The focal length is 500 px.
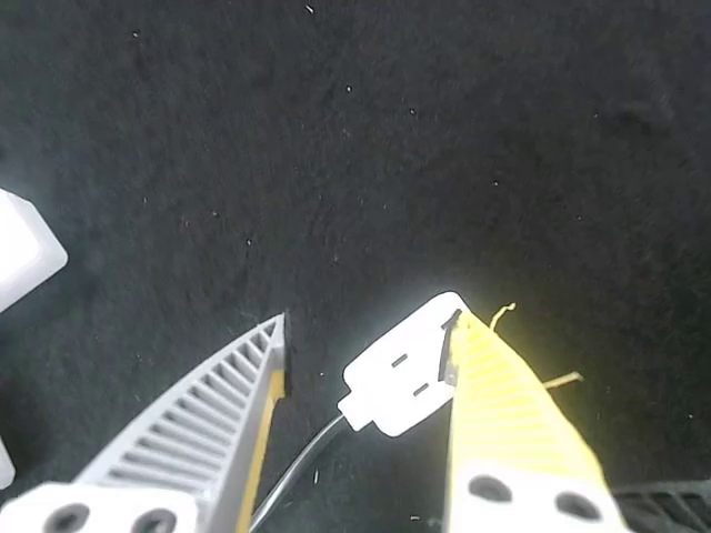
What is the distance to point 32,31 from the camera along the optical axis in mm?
211

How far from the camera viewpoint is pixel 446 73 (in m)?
0.23

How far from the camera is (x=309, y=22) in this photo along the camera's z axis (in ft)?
0.74

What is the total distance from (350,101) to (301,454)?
0.470 feet

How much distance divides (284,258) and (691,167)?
0.19 metres

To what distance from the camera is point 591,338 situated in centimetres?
20.3

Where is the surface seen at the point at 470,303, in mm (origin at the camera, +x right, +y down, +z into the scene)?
(51, 18, 202)

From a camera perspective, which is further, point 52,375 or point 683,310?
point 683,310

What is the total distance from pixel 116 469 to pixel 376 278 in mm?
133

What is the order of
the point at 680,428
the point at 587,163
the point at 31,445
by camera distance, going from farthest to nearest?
the point at 587,163
the point at 680,428
the point at 31,445

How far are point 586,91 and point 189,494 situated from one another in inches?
9.25

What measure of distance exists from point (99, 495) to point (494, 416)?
6.4cm

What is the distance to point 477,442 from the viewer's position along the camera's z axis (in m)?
0.09

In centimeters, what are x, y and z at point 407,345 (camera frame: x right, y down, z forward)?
(2.3, 3.1, 17.9)

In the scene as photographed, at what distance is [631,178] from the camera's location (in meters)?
0.22

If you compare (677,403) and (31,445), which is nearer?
(31,445)

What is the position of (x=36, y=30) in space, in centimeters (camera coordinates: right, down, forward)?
(-12.8, -9.6, 21.1)

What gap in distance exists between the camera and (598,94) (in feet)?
0.76

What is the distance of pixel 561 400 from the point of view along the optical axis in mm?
195

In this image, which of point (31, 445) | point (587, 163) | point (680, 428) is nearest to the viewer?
point (31, 445)

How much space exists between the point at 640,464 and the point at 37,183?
254 millimetres

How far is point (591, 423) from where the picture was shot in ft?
0.64
